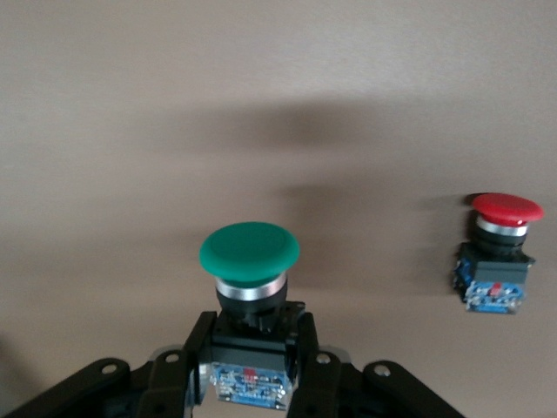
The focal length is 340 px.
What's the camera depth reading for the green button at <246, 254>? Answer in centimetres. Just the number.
12.8
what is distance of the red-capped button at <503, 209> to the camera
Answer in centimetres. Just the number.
20.9
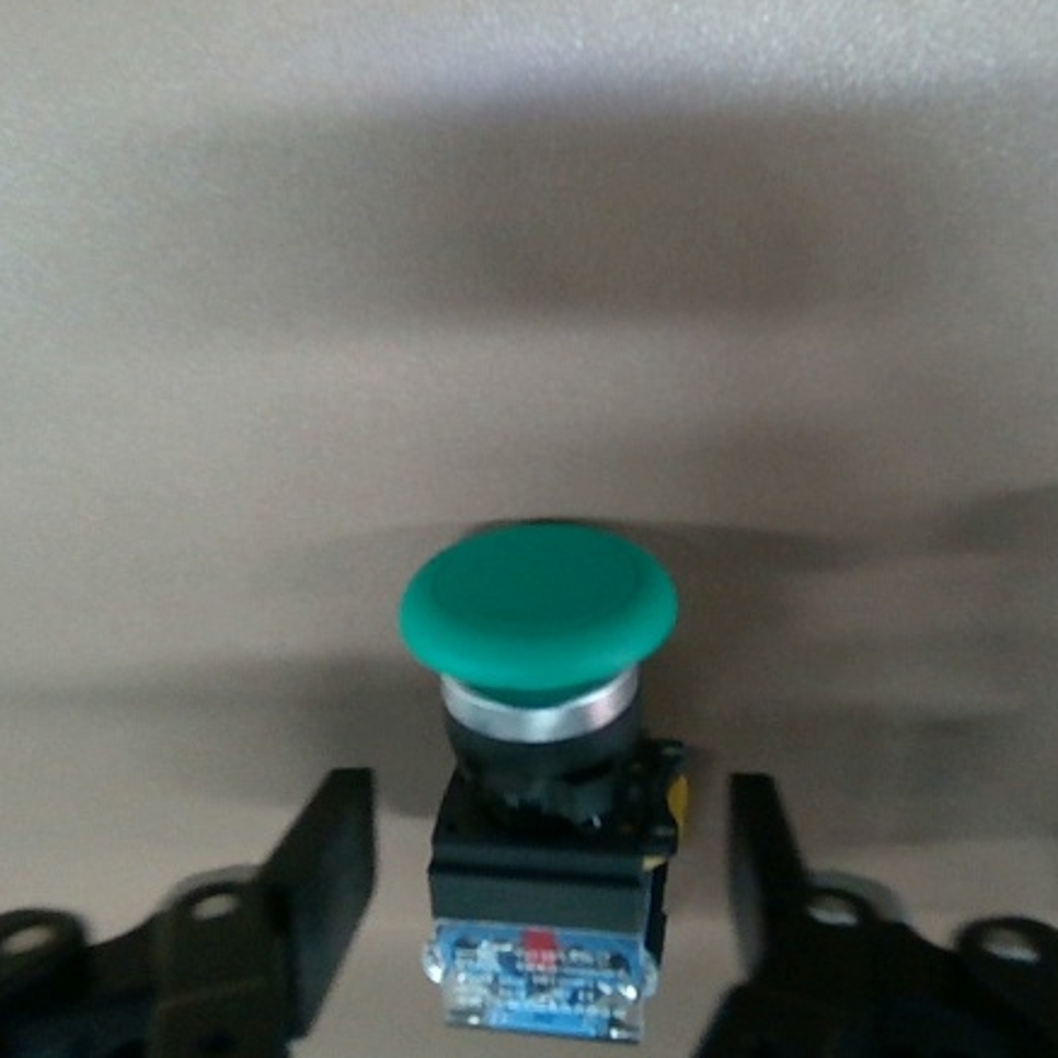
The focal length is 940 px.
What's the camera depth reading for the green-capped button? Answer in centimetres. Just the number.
13.1
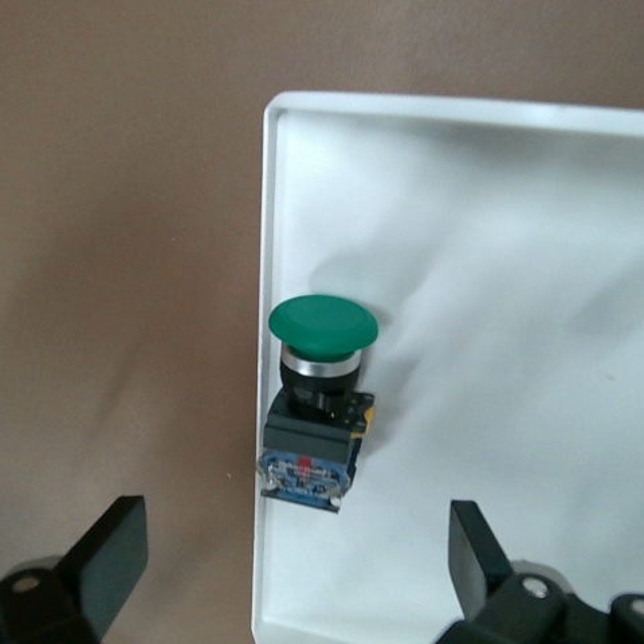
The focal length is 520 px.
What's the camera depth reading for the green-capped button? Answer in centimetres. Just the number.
17.7
